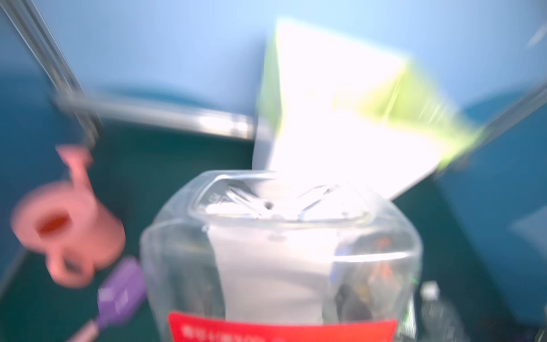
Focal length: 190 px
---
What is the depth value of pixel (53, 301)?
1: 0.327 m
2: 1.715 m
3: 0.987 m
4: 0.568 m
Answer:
1
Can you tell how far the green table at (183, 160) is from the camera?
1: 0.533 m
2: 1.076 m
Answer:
1
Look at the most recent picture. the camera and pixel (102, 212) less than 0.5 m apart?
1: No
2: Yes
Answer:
2
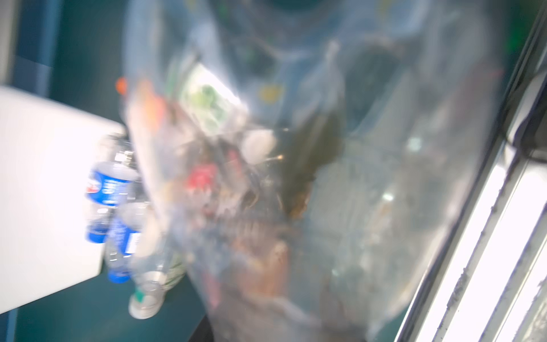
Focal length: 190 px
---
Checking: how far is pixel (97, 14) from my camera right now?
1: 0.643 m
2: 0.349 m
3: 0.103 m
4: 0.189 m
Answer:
2
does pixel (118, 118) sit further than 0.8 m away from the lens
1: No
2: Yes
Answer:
1
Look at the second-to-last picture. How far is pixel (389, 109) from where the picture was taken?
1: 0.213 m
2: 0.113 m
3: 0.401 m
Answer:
3
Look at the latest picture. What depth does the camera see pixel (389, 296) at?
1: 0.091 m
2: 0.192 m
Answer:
2
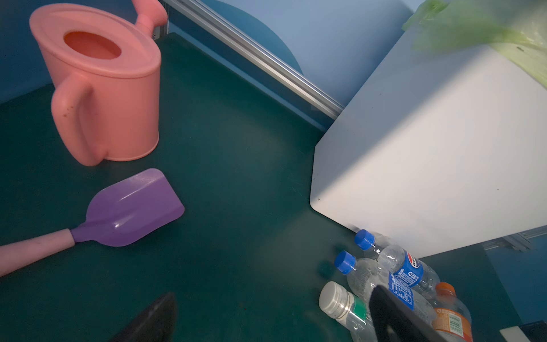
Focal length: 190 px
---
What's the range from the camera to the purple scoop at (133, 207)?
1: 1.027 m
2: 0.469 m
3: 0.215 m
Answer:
3
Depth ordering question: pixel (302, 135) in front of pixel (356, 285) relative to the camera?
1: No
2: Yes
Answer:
1
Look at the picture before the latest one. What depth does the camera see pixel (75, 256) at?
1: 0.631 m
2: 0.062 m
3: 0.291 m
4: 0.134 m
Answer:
3
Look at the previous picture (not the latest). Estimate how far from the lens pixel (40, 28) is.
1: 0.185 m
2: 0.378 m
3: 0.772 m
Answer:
2
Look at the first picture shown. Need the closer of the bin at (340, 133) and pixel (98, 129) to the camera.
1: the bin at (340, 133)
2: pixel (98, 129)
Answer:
1
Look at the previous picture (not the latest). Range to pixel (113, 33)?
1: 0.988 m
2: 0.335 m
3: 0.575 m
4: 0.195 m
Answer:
2
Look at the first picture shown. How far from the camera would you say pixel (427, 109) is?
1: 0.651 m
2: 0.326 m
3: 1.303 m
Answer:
2
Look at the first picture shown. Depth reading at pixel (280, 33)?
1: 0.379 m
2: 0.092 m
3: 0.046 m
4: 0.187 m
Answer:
1
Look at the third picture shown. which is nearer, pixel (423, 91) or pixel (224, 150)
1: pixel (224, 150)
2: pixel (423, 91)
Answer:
2
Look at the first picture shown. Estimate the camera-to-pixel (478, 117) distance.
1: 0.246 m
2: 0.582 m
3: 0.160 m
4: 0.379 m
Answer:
2
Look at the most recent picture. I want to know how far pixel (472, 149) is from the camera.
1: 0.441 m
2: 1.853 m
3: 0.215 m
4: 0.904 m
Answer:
3
